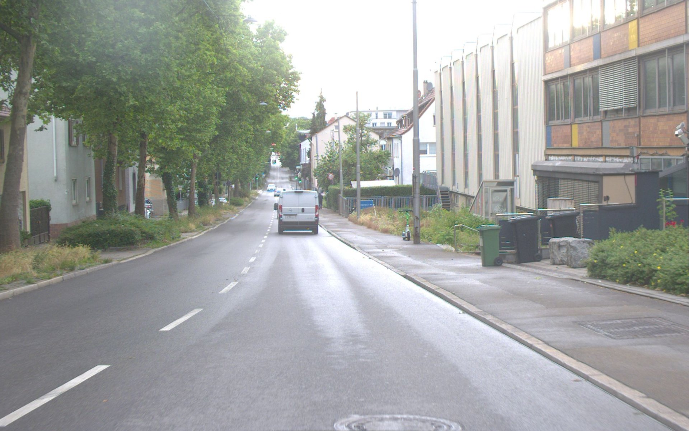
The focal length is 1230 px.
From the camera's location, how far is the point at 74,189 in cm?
6347

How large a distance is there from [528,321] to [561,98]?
42.7m

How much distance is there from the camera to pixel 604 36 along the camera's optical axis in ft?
155

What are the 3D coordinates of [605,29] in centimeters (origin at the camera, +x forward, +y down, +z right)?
(4770, -700, 1021)

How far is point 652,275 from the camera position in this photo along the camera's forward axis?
732 inches

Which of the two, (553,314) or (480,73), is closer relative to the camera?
(553,314)

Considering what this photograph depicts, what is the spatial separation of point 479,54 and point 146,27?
4474cm

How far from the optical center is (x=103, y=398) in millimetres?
9365

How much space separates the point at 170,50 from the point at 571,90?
22.3 metres

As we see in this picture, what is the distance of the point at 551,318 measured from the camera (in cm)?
1472

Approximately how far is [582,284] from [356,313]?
497cm

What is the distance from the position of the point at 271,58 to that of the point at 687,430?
7336 cm

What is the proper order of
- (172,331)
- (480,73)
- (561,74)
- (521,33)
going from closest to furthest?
(172,331)
(561,74)
(521,33)
(480,73)

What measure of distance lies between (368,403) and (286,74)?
70814 mm

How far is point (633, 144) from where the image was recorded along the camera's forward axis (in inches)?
1713

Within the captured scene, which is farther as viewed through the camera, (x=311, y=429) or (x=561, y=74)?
(x=561, y=74)

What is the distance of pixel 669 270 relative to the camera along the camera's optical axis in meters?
17.4

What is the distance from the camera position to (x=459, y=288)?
789 inches

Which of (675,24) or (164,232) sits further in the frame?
(164,232)

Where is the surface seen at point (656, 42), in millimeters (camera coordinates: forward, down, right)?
(40517, -5517, 10374)

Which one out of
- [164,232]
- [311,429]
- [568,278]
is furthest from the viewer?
[164,232]

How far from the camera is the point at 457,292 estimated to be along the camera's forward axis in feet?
63.6

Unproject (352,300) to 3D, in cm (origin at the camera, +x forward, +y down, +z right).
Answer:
(1861, 135, 16)
